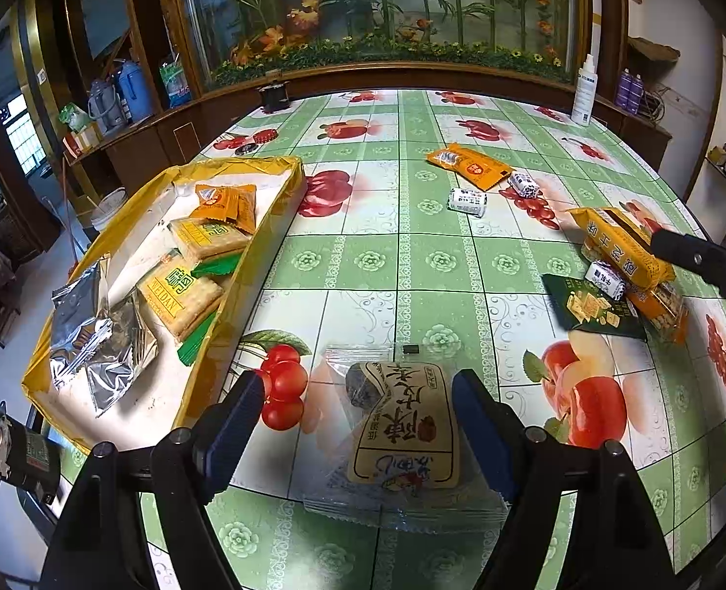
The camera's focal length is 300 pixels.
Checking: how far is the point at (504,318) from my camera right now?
around 0.179 m
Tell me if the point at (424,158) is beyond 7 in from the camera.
yes
